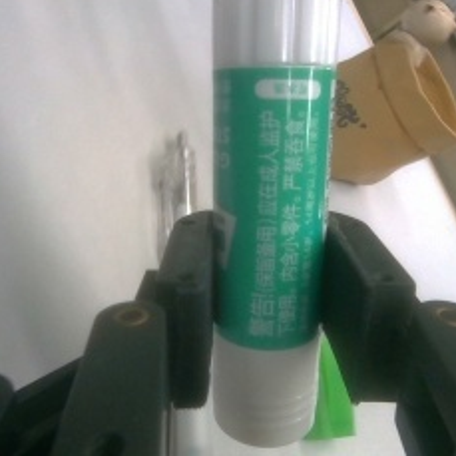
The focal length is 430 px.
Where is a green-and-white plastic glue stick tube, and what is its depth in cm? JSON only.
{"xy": [277, 12], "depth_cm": 6.4}
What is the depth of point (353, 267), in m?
0.07
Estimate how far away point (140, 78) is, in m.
0.20
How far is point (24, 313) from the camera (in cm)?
12.5
